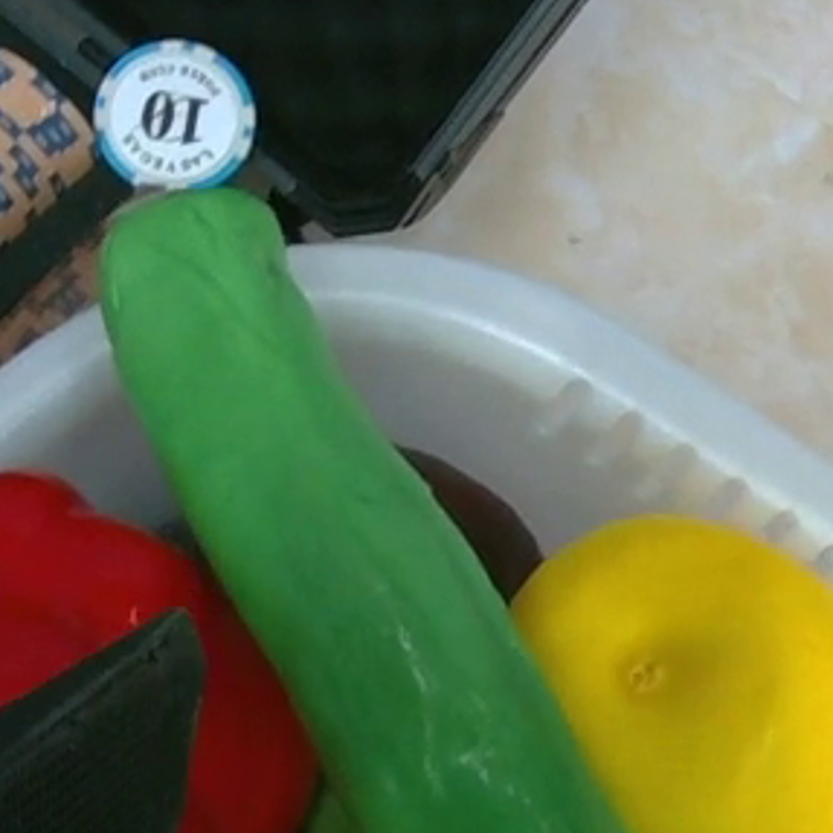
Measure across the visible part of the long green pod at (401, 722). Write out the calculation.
True span ≈ 3.2 cm
Opposite edges: (326, 765), (523, 653)
Span in pixels = √((523 - 326)² + (765 - 653)²) = 227 px
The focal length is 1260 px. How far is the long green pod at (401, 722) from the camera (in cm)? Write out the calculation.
Depth = focal length · true span / span in pixels = 1260 · 3.2 / 227 = 17.8 cm
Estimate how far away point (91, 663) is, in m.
0.124
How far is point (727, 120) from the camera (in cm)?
43.4
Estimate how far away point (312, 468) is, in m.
0.183
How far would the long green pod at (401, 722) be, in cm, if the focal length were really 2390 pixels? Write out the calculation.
Depth = focal length · true span / span in pixels = 2390 · 3.2 / 227 = 33.7 cm
